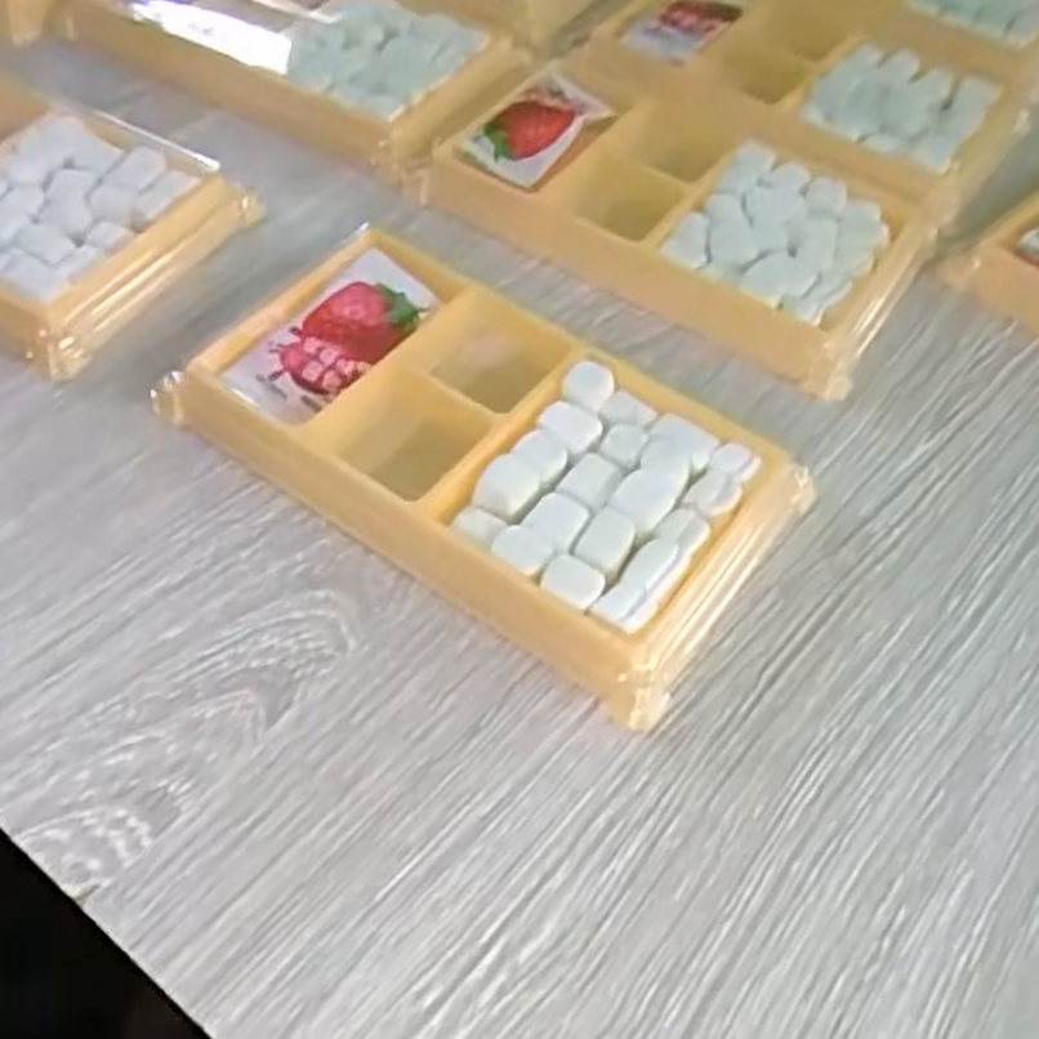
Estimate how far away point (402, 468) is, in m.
0.23
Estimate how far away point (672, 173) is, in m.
0.29
